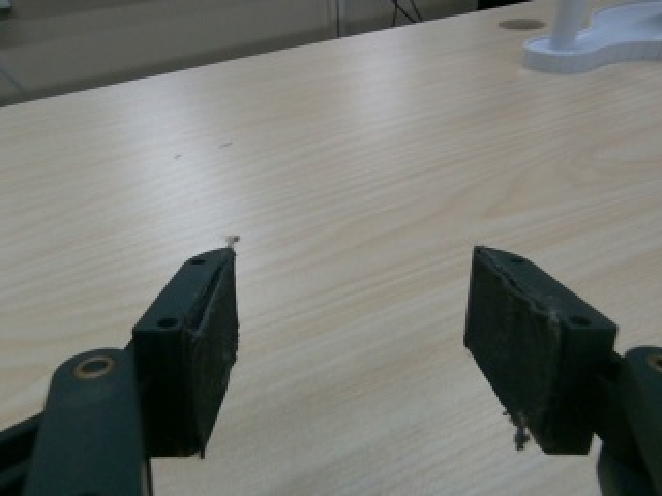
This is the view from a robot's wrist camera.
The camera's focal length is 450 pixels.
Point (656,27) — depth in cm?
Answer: 40.7 cm
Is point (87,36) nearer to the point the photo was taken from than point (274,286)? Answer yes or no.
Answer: no
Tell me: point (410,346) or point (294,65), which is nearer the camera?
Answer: point (410,346)
